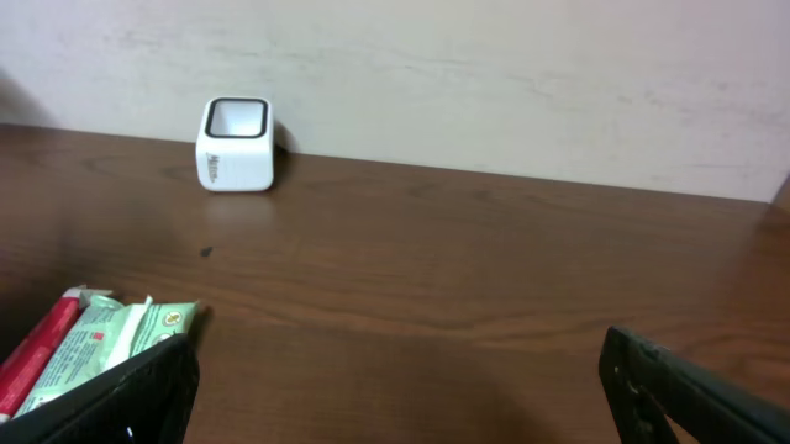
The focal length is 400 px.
Q1. fingers to the green packet at pixel (x=119, y=328) how far
A1. 25.6 centimetres

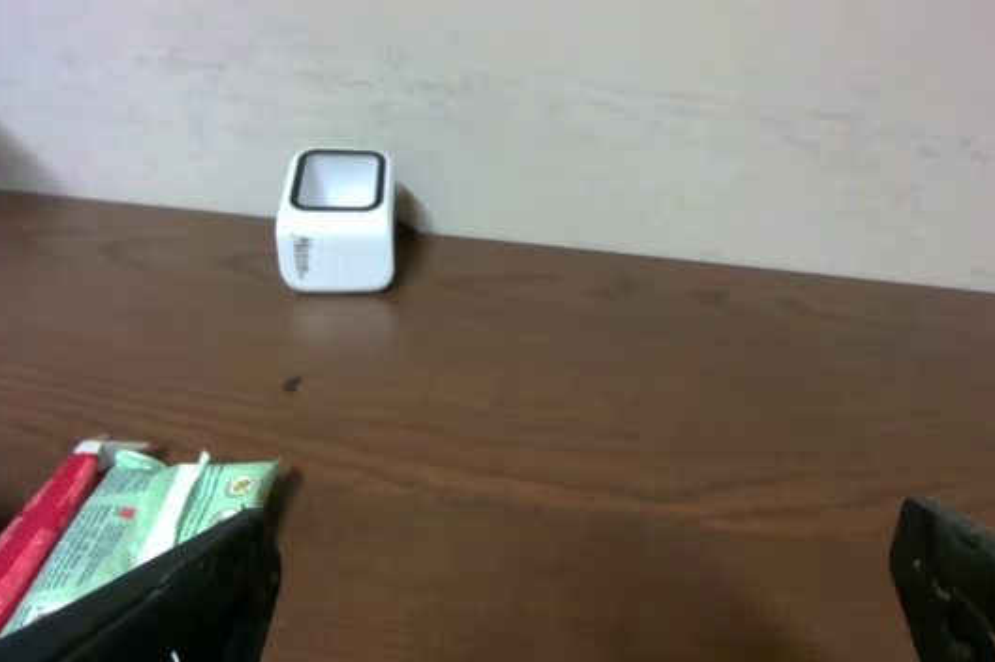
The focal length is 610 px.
Q2. fingers to the green packet at pixel (x=158, y=501) how far
A2. 25.6 centimetres

